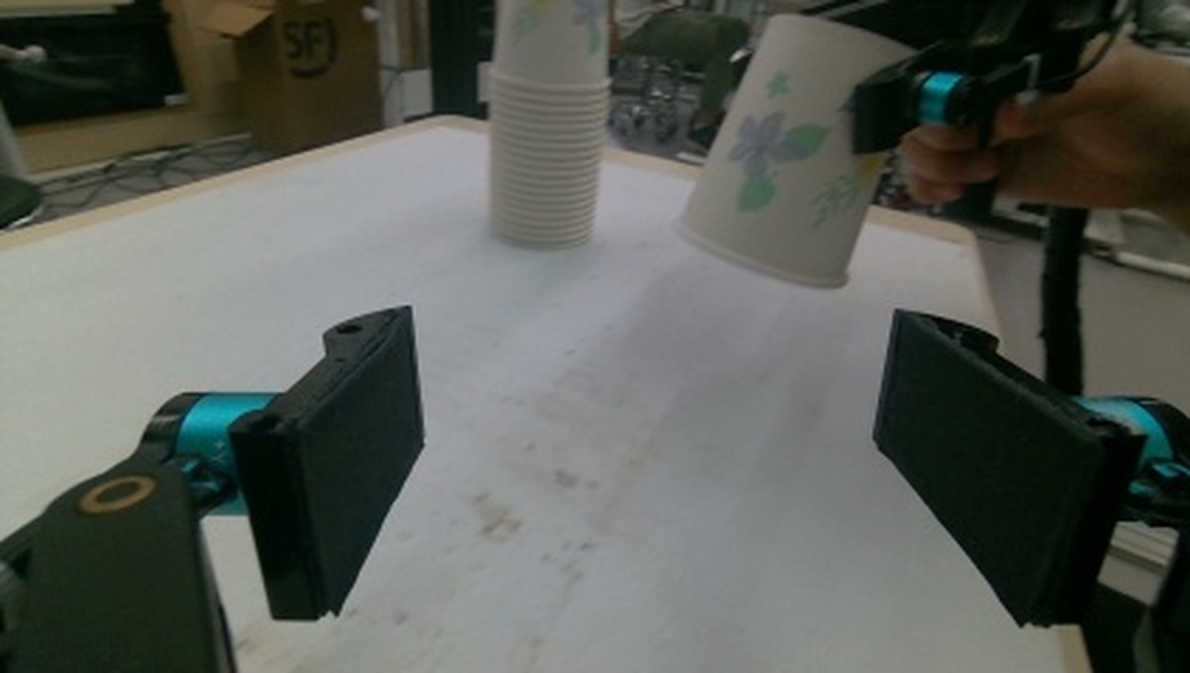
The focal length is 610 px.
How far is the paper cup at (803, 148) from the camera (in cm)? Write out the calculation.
Physical span: about 5.6 cm
Endpoints: (725, 123), (880, 173)
Span in pixels = sqrt((880 - 725)^2 + (173 - 123)^2) = 163 px
Depth = focal length * physical span / span in pixels = 610 * 5.6 / 163 = 21.0 cm
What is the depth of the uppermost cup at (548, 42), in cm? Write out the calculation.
Physical span: about 6.2 cm
Endpoints: (498, 42), (607, 42)
Span in pixels = 607 - 498 = 109 px
Depth = focal length * physical span / span in pixels = 610 * 6.2 / 109 = 34.7 cm
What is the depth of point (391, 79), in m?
2.081
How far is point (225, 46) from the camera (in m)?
2.367
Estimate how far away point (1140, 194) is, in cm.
26.0
